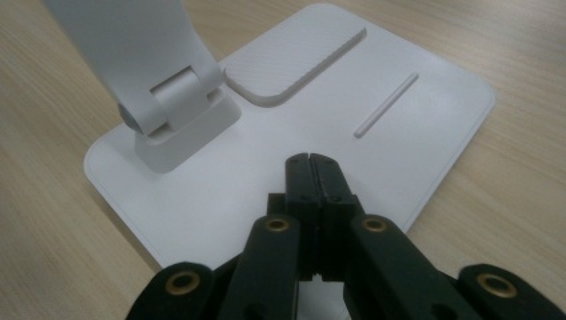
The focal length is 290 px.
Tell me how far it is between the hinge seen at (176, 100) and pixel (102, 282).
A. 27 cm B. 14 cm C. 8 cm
C
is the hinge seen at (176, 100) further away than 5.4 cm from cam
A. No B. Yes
B
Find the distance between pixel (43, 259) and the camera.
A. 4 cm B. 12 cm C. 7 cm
B
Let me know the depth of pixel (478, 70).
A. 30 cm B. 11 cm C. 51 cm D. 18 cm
D
